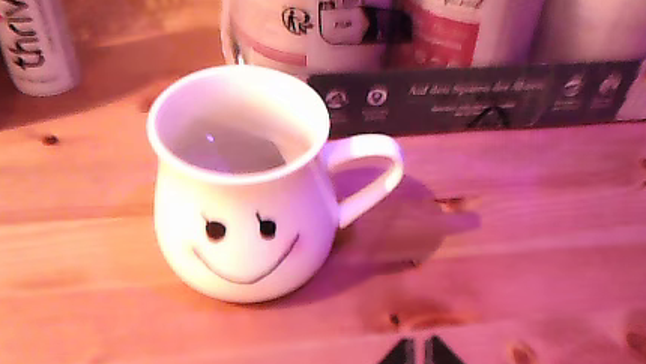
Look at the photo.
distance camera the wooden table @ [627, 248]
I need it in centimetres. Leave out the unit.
40.1
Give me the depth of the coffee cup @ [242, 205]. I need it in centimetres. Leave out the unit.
29.5
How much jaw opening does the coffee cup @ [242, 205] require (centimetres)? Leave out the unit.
11.1
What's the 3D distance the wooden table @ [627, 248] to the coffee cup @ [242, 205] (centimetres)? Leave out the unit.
23.1
